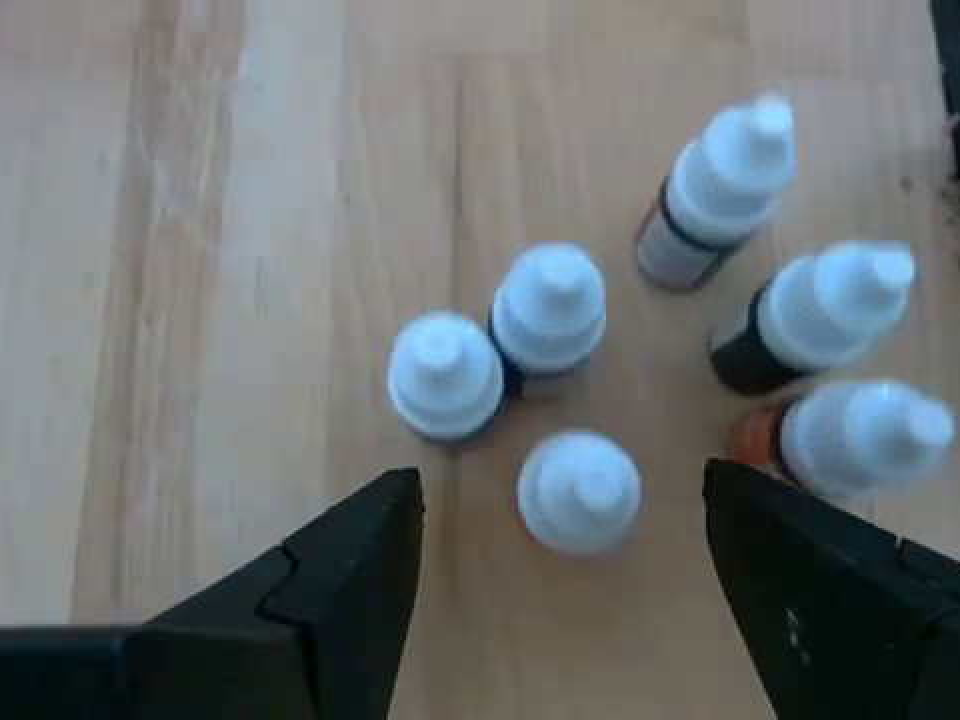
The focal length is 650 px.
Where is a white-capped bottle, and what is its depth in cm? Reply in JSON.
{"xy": [549, 299], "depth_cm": 9.0}
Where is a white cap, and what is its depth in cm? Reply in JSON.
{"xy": [581, 479], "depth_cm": 8.3}
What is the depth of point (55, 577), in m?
0.121
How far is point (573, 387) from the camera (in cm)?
13.0
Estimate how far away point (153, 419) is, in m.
0.128
